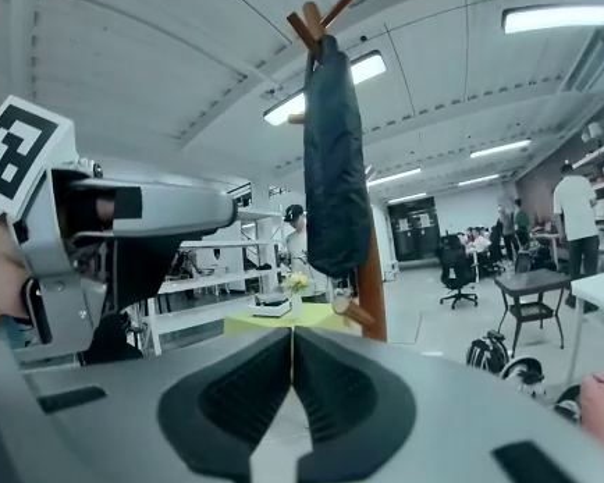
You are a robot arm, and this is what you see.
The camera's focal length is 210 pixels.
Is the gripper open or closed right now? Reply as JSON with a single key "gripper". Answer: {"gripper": "closed"}
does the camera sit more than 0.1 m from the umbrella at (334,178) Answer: Yes.
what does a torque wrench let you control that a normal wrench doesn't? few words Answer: How tightly a fastener is turned
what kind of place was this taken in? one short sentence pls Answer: It's a bright, open indoor workspace with a white ceiling, strip lights and people in the background.
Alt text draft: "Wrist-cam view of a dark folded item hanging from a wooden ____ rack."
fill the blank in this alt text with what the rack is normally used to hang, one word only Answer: coat
